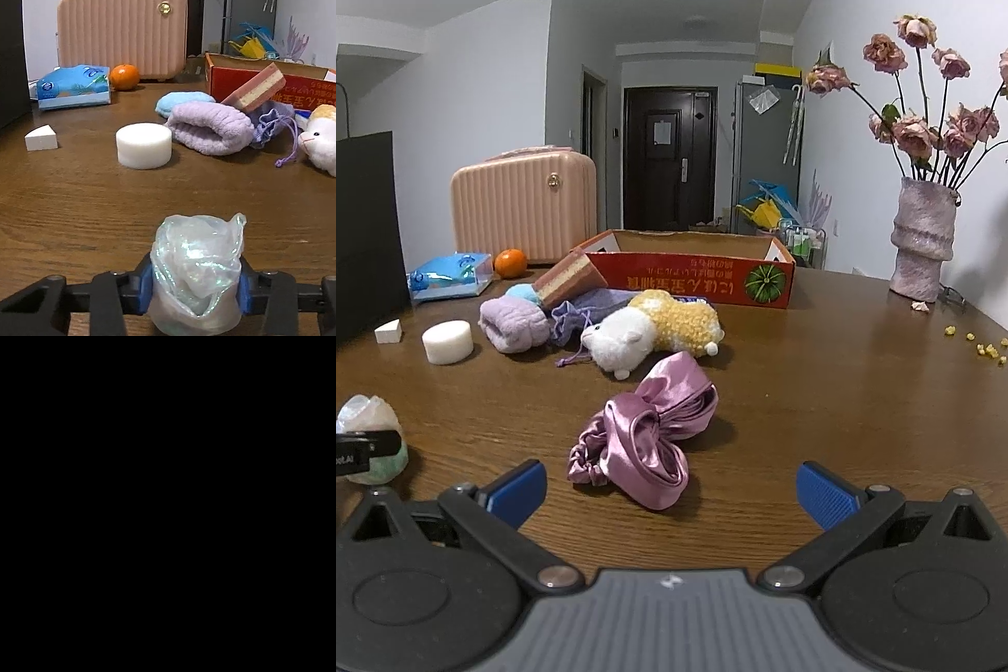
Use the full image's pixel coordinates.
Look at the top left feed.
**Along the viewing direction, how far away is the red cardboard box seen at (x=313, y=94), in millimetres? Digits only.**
477

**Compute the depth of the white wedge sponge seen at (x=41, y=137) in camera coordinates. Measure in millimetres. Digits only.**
322

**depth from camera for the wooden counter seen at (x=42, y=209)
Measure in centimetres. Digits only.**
23.2

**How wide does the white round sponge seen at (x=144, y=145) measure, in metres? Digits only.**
0.058

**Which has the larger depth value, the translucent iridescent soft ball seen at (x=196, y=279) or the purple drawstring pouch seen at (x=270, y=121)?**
purple drawstring pouch

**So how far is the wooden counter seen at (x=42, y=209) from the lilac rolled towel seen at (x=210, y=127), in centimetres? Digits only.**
19.1

